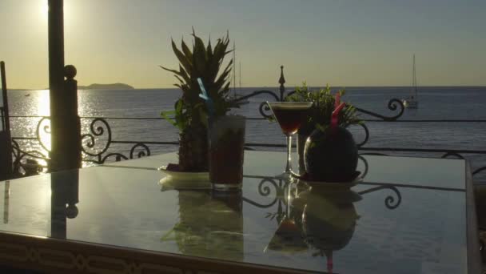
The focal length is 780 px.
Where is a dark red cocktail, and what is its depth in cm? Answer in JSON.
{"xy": [227, 152], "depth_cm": 161.1}
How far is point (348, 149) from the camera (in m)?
1.680
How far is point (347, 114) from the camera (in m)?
1.803
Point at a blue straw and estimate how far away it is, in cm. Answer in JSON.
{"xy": [206, 98], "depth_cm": 158.1}
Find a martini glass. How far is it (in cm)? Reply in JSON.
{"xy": [289, 123], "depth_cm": 172.7}
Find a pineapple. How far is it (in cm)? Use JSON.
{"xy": [192, 100], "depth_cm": 172.4}
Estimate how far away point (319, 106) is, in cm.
179.9
